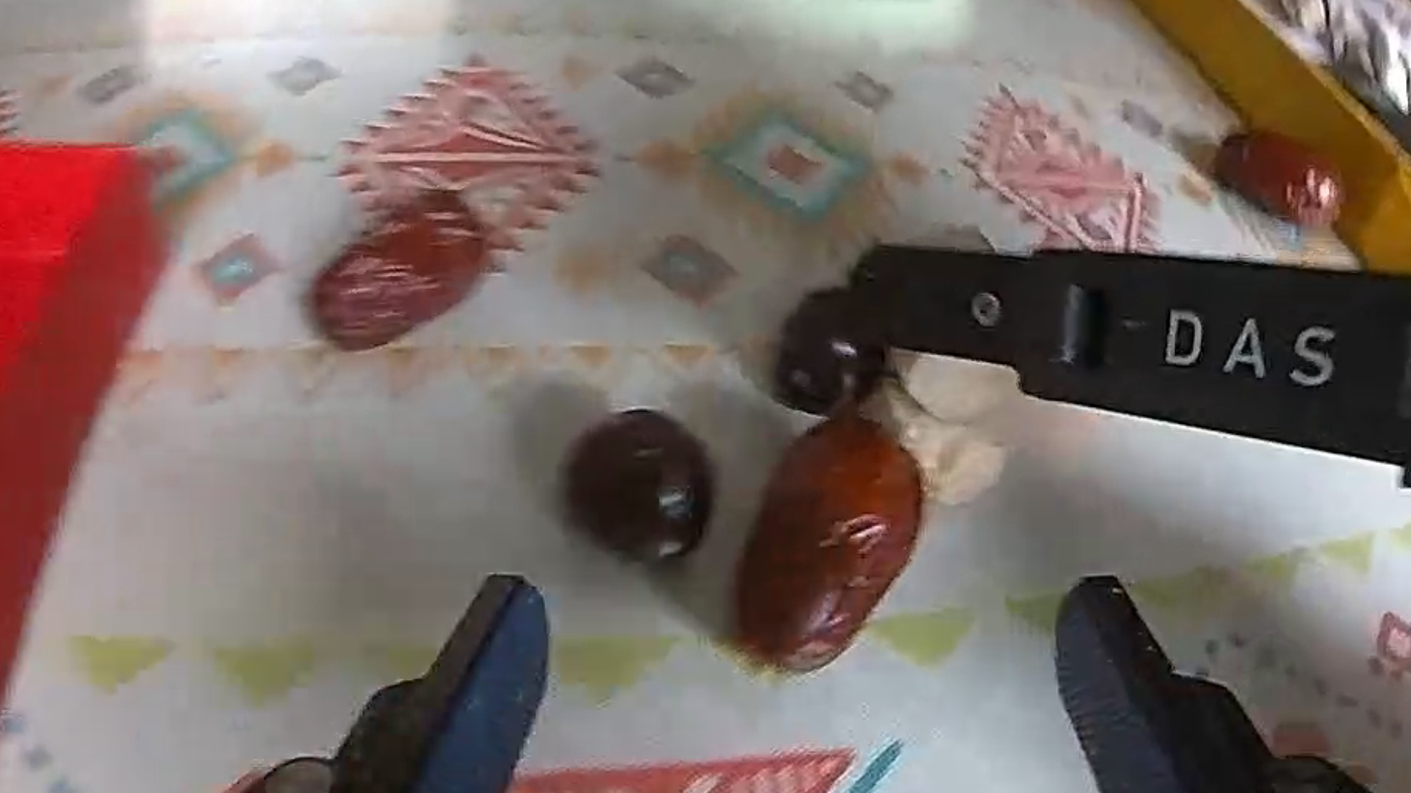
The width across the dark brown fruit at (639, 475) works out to 2.6 centimeters.
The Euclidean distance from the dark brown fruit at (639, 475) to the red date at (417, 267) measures 6.9 centimeters.
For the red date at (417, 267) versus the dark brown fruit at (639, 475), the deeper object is the red date.
